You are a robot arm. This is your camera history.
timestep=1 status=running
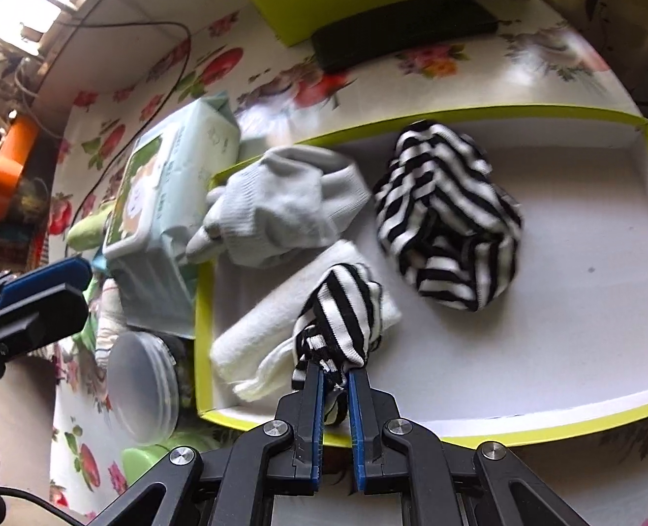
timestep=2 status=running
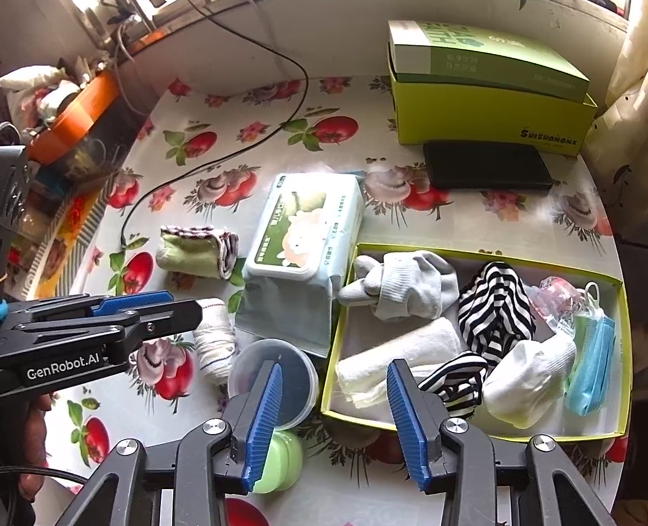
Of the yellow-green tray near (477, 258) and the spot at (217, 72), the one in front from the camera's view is the yellow-green tray near (477, 258).
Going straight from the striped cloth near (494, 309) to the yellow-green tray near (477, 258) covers 5.1cm.
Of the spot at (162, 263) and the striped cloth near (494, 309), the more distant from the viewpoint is the spot at (162, 263).
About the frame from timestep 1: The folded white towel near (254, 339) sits 15.0cm from the camera.
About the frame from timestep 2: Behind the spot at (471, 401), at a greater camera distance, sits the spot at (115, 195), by 24.9cm.
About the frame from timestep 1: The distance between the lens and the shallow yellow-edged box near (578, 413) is 9.3cm.
